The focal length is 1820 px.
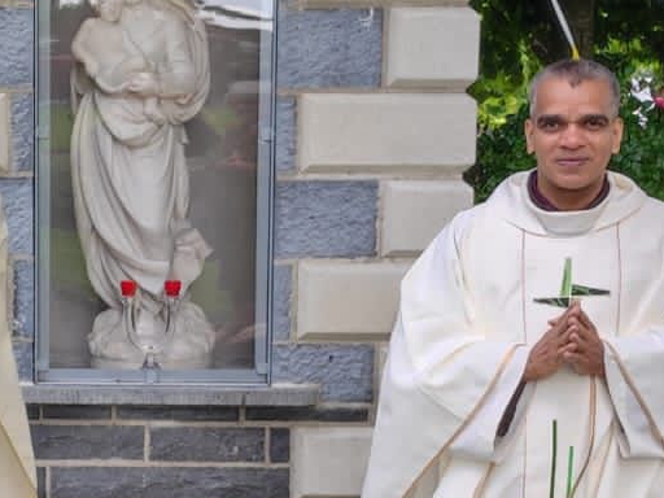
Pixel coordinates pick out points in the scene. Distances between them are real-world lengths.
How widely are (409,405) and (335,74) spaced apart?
1837 mm

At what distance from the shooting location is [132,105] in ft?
18.4

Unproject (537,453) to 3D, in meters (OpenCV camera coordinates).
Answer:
(0.42, 0.43, 3.85)

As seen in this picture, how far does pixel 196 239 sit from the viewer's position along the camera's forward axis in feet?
18.8

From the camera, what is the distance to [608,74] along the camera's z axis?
382 cm

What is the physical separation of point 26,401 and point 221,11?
134cm

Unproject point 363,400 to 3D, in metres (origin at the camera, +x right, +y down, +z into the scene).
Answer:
(0.09, 0.47, 5.65)

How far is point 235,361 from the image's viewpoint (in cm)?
577

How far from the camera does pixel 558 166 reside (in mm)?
3827

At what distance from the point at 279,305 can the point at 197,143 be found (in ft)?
1.89

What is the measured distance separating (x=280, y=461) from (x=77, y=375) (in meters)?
0.69

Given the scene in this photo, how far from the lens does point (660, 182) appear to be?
18.7 feet

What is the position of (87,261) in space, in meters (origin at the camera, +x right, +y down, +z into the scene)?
(-0.77, 0.04, 5.70)

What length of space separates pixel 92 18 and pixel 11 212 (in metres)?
0.65

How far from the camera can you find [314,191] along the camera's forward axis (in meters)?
5.56

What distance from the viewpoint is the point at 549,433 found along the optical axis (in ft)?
12.6

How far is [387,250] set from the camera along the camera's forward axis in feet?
18.3
